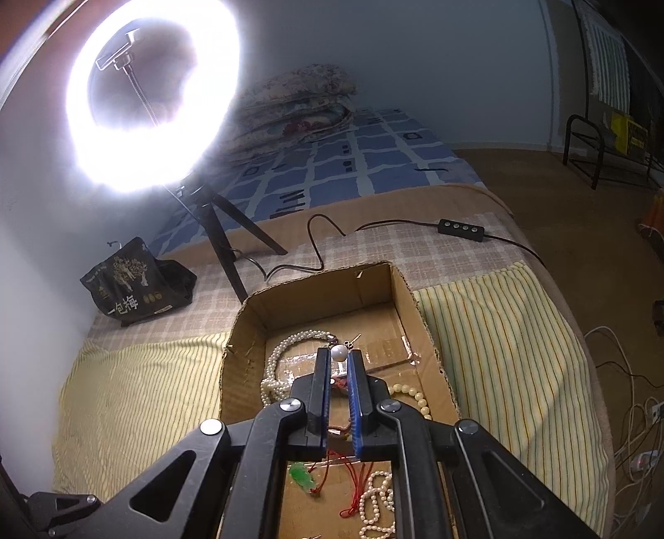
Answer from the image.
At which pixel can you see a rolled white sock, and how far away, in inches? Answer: This image doesn't seem to have a rolled white sock in it.
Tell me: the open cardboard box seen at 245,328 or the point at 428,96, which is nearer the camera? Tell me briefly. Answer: The open cardboard box seen at 245,328.
